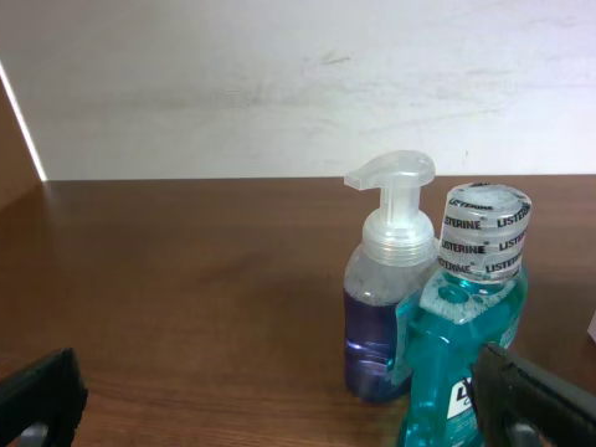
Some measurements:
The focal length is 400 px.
Q: Measure the surface at x=139, y=46 to the surface at x=231, y=248, straight line. In centimeters, please.
A: Approx. 33.6 cm
Q: Measure the surface at x=554, y=237 to the surface at x=139, y=88, straight line. In centimeters, please.
A: Approx. 58.5 cm
Q: Measure the surface at x=18, y=226 to the surface at x=165, y=248, straight line. In centimeters, please.
A: Approx. 26.0 cm
Q: Given the surface at x=162, y=332 and the surface at x=165, y=248, return the one farther from the camera.
A: The surface at x=165, y=248
